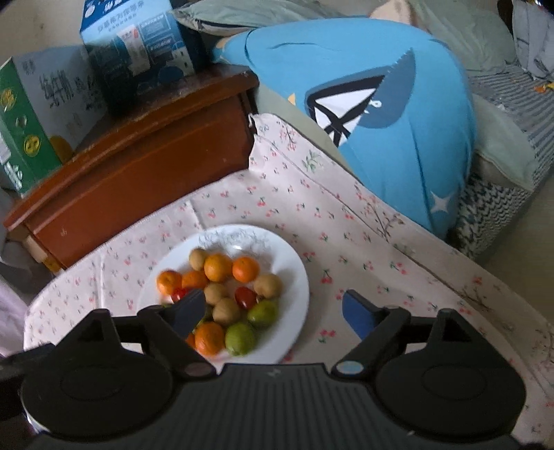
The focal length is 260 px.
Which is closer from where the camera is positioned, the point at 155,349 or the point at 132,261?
the point at 155,349

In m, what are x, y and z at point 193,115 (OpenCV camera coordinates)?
(-0.118, -0.171, 0.334)

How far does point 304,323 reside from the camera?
237 millimetres

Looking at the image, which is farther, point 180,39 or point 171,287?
point 180,39

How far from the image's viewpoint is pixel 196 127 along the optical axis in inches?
13.68

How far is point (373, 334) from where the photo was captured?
7.1cm

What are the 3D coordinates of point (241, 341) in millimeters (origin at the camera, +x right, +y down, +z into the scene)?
(-29, 95, 212)

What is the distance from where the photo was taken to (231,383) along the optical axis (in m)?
0.051

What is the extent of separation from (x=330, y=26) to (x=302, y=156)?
157mm

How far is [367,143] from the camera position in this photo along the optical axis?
0.611 feet

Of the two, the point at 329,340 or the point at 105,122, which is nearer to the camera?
the point at 329,340

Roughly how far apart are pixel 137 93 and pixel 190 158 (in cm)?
26.8

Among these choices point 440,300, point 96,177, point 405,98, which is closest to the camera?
point 405,98

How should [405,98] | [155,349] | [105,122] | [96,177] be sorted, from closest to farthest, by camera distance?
[155,349], [405,98], [96,177], [105,122]

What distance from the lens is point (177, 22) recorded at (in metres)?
0.347

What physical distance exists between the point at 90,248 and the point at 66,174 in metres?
0.157

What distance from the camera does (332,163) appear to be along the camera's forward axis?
0.246 m

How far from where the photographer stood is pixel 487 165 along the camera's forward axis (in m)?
0.174

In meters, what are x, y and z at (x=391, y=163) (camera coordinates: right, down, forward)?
(0.088, -0.053, 0.175)

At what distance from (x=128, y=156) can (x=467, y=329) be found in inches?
16.01

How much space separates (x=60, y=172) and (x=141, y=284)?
0.671 ft

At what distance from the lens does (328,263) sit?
0.914 ft

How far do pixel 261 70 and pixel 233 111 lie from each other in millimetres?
90
